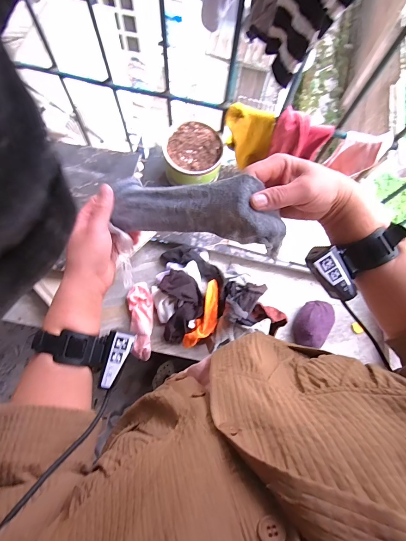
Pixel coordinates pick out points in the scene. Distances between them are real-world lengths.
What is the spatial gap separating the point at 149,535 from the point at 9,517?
0.154 metres

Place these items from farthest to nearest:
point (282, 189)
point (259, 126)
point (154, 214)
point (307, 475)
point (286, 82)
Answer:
point (259, 126), point (286, 82), point (154, 214), point (282, 189), point (307, 475)

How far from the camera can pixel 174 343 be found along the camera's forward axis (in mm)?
648

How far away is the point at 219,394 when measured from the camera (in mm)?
291

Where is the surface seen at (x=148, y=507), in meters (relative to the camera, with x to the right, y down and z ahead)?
(-0.035, 0.151, 0.193)

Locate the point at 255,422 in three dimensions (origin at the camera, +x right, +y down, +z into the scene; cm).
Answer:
(4.3, 12.5, 24.9)

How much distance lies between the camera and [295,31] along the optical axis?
364mm

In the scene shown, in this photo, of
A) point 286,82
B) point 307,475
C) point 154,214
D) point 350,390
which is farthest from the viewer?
point 286,82

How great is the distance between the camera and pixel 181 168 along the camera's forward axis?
620mm

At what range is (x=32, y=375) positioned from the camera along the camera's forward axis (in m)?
0.315

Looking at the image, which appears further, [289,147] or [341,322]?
[341,322]

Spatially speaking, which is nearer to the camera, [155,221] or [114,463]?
[114,463]

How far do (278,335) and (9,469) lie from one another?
533mm

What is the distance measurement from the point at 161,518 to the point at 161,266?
1.830ft

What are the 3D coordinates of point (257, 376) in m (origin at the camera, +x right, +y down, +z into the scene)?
(0.056, 0.108, 0.307)

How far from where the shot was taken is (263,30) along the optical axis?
40.3cm

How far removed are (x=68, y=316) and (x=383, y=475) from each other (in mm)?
304

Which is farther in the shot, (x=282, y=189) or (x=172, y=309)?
(x=172, y=309)

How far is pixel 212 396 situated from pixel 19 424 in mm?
185

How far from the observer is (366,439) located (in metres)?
0.202

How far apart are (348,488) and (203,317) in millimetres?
462

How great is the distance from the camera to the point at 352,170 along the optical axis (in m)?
0.610

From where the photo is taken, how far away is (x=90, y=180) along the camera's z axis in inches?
27.96
